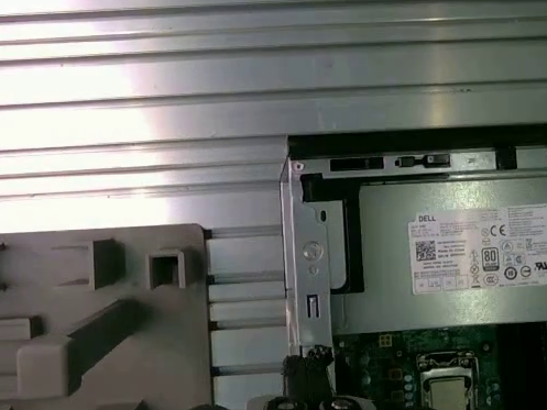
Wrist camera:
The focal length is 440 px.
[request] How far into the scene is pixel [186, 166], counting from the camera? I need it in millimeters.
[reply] 383 mm
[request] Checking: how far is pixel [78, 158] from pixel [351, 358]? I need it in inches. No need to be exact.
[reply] 11 in
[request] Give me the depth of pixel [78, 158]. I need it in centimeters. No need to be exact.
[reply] 38 cm
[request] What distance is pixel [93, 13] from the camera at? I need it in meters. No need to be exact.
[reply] 0.39 m
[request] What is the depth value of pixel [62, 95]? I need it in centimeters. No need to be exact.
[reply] 38 cm
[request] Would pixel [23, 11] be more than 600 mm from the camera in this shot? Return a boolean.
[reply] False
